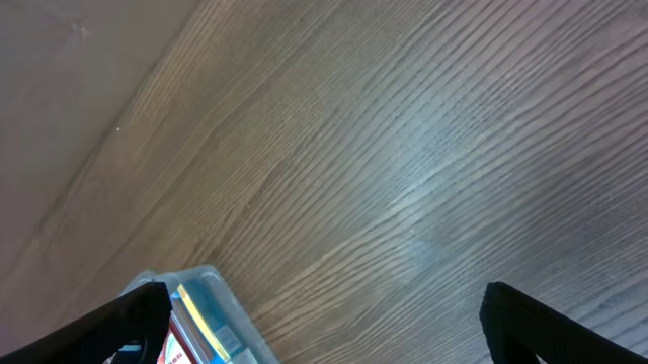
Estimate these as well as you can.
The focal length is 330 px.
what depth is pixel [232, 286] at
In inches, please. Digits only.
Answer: 16.9
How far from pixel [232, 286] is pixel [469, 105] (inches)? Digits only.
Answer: 13.9
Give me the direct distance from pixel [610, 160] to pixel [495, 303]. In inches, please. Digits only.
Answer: 10.5
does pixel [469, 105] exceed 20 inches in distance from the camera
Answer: no
